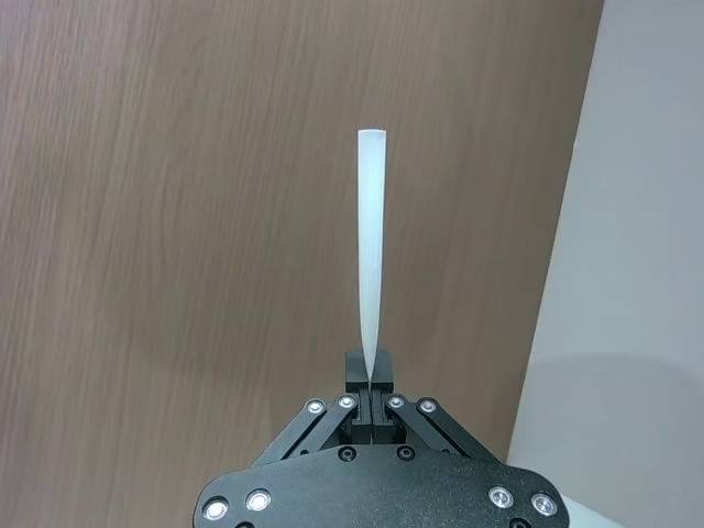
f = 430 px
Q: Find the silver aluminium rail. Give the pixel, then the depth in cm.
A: Can't see any silver aluminium rail.
Q: camera distance: pixel <369, 138> less than pixel <372, 449>? Write 1 for yes and 0 for no.
A: 0
Q: What depth does the camera see pixel <543, 173> at, in cm?
A: 66.4 centimetres.
